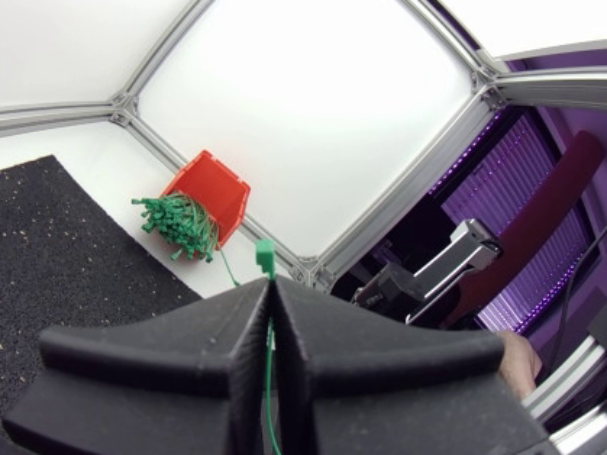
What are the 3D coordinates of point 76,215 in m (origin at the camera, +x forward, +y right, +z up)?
(0.408, -0.339, 0.011)

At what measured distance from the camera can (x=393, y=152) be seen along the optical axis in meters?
0.83

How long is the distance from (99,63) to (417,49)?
0.78 m

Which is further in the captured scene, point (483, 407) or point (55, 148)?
point (55, 148)

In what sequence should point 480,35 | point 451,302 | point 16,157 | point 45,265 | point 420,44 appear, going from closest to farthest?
point 45,265, point 16,157, point 480,35, point 420,44, point 451,302

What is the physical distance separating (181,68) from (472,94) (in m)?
0.79

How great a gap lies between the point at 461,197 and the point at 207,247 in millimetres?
2533

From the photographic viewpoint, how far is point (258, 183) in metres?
0.86

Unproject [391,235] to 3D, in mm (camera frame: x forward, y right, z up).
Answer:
(1960, 540, -54)

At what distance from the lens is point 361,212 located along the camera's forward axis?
0.88 meters

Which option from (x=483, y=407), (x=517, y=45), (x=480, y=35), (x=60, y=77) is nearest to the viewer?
(x=483, y=407)

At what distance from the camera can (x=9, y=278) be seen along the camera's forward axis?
251mm

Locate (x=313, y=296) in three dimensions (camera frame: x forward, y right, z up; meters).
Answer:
(0.085, 0.003, -0.018)

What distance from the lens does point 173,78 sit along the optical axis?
29.65 inches

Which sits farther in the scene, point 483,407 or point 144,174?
point 144,174

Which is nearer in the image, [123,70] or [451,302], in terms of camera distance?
[123,70]

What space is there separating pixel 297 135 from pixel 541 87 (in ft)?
2.01

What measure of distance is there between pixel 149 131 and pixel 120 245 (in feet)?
1.49

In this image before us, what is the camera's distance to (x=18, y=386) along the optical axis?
18.8 cm

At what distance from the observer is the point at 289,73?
0.75 metres

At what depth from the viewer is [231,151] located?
0.83 m

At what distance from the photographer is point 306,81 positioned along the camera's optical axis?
0.76 meters

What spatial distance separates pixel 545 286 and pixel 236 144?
359.9 cm
